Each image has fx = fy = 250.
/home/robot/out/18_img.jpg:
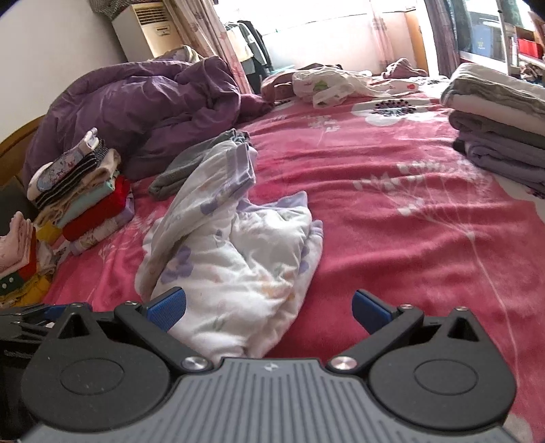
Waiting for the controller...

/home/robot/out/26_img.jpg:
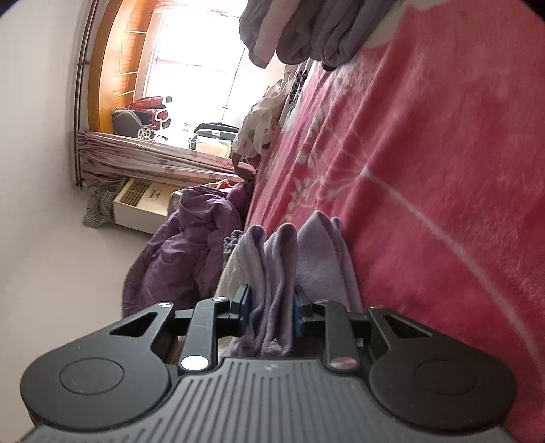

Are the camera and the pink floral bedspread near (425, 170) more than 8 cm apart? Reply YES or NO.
YES
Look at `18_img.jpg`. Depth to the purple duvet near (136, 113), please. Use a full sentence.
The camera depth at the purple duvet near (136, 113) is 63.8 cm.
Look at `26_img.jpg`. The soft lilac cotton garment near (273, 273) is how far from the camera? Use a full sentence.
The range from the camera to the soft lilac cotton garment near (273, 273) is 13.0 cm.
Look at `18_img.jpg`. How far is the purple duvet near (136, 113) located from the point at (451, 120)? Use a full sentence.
The Euclidean distance from the purple duvet near (136, 113) to the point at (451, 120) measures 79.1 cm.
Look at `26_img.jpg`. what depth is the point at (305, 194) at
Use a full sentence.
The camera depth at the point at (305, 194) is 26.5 cm.
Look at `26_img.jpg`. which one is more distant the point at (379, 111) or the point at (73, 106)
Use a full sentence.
From the camera's viewpoint, the farther of the point at (379, 111) and the point at (73, 106) is the point at (73, 106).
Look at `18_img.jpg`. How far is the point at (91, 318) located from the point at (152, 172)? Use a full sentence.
From the point at (91, 318) to the point at (152, 172) it is 73.1 cm.
